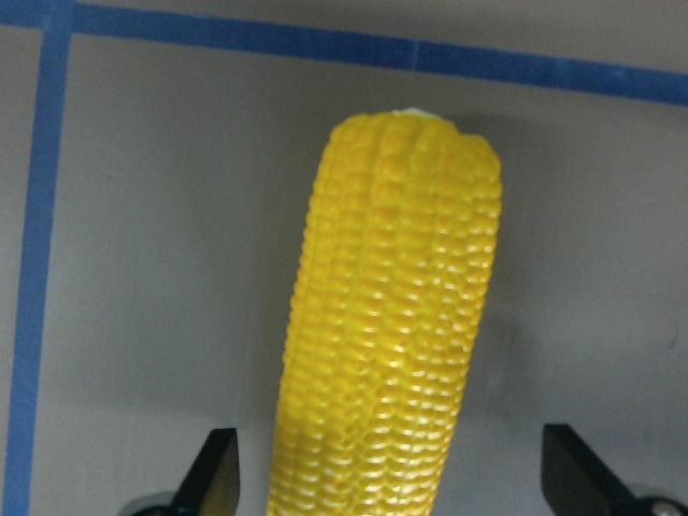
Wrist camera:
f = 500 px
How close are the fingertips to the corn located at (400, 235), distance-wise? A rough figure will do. About 8 cm
